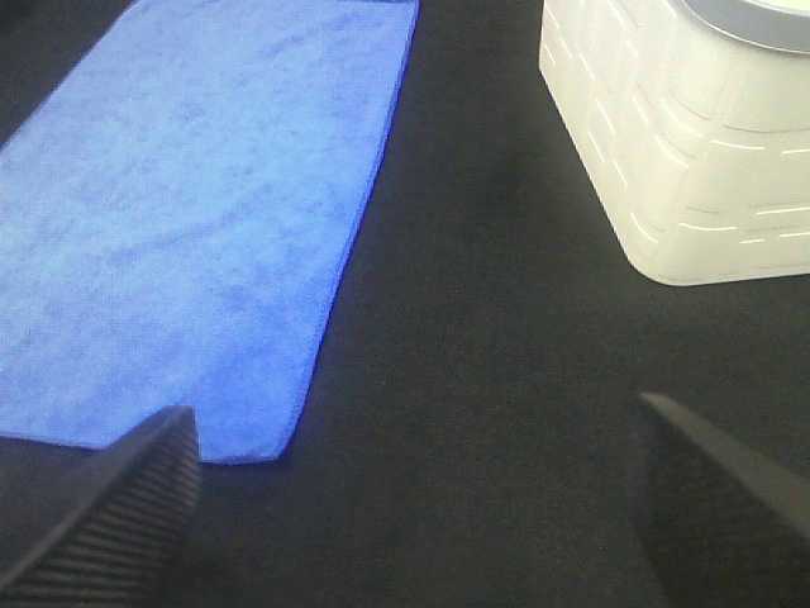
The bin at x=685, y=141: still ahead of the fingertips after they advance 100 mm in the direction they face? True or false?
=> True
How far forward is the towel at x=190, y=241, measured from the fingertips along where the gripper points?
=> 0.348 m
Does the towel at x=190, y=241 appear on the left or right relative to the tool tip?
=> Left
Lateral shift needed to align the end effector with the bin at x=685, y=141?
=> 0.158 m to the right
